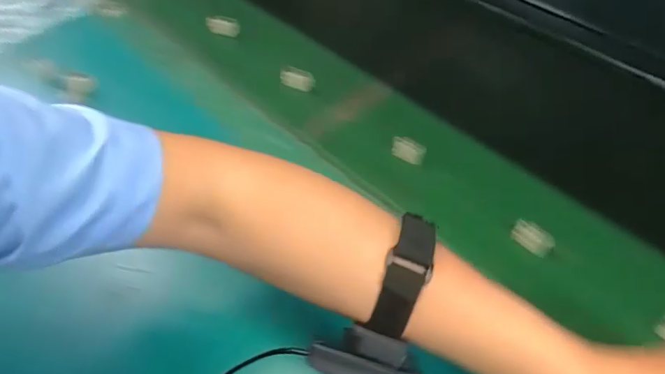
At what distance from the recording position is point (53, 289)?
410 millimetres

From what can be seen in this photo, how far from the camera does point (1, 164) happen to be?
0.20 metres

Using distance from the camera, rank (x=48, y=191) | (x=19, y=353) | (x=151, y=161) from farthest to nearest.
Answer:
(x=19, y=353)
(x=151, y=161)
(x=48, y=191)

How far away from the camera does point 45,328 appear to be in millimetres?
407

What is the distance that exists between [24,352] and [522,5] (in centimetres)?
76.2

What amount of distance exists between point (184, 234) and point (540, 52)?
0.57 meters

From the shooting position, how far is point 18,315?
40.1 centimetres

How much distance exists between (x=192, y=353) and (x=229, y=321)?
4.4 cm

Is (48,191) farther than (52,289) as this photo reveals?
No

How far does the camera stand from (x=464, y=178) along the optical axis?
491 mm

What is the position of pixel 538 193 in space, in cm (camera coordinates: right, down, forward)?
(20.6, 0.7, 46.5)

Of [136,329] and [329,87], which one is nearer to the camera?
[136,329]

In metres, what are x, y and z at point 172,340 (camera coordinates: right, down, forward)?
(-0.145, 0.140, 0.422)

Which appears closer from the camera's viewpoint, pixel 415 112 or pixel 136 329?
pixel 136 329

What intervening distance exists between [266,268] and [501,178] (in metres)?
0.29

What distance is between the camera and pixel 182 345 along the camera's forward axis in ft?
1.38

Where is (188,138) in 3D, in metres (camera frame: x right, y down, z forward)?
(-0.088, -0.030, 0.283)

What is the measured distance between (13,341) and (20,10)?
1.661ft

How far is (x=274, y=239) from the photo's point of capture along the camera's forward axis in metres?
0.27

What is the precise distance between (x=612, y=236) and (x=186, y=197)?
1.295ft

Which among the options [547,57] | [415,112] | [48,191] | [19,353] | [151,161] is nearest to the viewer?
[48,191]

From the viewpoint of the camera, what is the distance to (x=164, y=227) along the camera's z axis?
0.888 ft

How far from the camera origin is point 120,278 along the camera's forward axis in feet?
1.37
